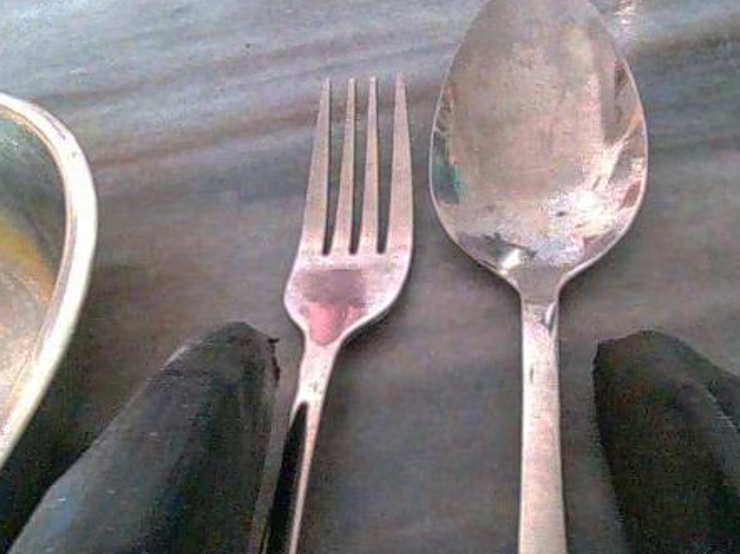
Operator: What depth does the camera see the spot at pixel (534, 14) at in centimeters? Answer in a sentence.
Robot: Its depth is about 13.5 centimeters.
Operator: how far away is the spoon at pixel (536, 139) from the camera in this shot
Answer in centimeters. Tell me briefly.
Robot: About 12.7 centimeters from the camera.
Operator: So how far away from us is the fork at pixel (345, 260) in this picture in centimeters? Tell me briefly.
Robot: Approximately 12.3 centimeters.
